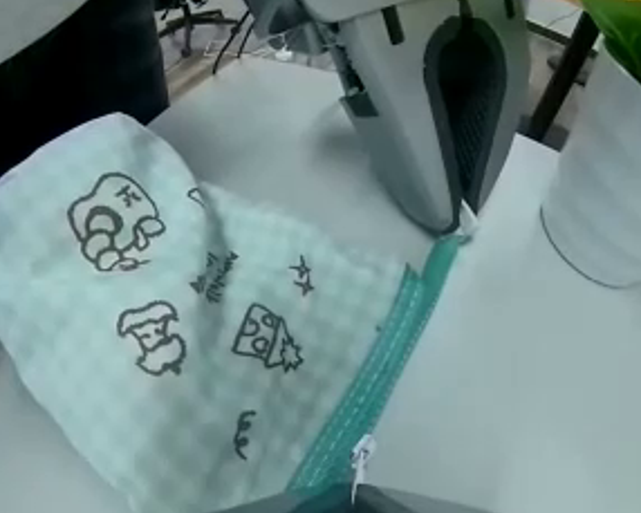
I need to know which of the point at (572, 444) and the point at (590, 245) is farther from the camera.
The point at (590, 245)
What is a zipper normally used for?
Opening and closing a bag or garment
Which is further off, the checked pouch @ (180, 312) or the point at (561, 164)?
The point at (561, 164)
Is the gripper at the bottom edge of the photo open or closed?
It looks closed, or nearly closed, though only its tip is in view.
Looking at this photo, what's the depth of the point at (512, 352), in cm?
~13.1 cm
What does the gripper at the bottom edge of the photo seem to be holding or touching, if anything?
It seems to be holding or touching the end of the green zipper edge, by the white pull.
